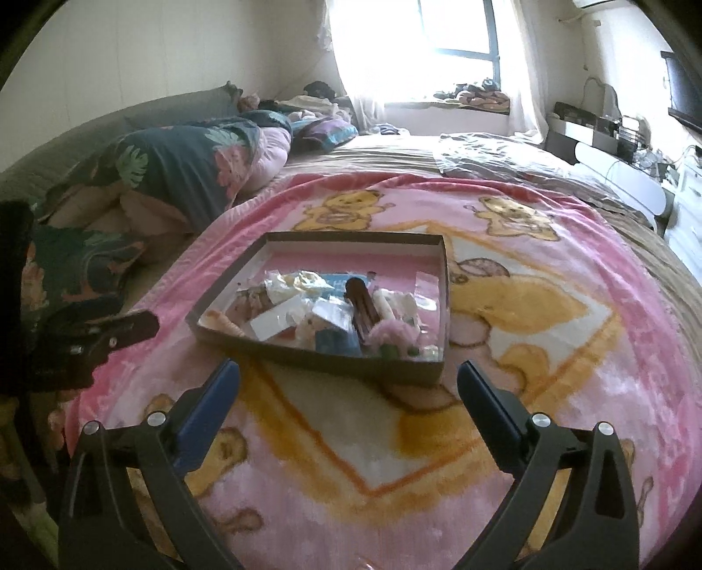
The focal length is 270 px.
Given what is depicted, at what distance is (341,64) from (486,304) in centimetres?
279.0

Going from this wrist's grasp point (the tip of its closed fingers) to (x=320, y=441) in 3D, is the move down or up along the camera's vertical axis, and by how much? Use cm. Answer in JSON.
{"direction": "down", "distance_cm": 9.2}

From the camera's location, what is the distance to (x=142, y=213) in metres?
0.491

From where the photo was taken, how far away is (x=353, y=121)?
7.341 ft

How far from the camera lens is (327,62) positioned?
2.026 metres

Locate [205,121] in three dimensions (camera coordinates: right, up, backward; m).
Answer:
(-0.510, 0.597, -0.726)

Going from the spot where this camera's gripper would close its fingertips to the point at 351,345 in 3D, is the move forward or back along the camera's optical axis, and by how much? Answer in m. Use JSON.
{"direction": "forward", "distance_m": 0.124}

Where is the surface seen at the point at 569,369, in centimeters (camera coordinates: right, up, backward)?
(23.8, -8.7, -20.7)

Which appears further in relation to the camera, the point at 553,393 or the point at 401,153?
the point at 401,153

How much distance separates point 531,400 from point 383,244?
298mm

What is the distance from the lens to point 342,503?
152mm

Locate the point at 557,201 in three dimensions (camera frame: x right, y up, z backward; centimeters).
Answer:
(56.8, 23.4, -53.8)

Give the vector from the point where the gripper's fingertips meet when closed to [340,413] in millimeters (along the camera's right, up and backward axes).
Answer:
(-8, -75, -92)

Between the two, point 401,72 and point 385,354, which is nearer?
point 385,354

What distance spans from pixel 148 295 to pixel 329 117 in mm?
1454

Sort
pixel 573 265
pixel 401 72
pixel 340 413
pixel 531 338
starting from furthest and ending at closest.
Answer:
pixel 401 72 → pixel 573 265 → pixel 531 338 → pixel 340 413

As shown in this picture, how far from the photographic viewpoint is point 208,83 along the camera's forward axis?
1.451 meters

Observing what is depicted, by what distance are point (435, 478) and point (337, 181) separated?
2.257ft

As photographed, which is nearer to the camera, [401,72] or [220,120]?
[220,120]

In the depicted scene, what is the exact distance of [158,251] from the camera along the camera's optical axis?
550mm

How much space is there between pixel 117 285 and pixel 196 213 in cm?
24.3

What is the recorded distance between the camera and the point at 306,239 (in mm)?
440

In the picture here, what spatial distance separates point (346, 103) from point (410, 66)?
0.893 metres

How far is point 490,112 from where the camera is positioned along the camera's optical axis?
200.1 centimetres

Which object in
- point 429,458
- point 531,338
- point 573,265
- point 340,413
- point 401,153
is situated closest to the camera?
point 429,458

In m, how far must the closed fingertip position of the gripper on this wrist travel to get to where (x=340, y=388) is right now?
0.128

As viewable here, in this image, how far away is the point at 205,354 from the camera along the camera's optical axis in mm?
291
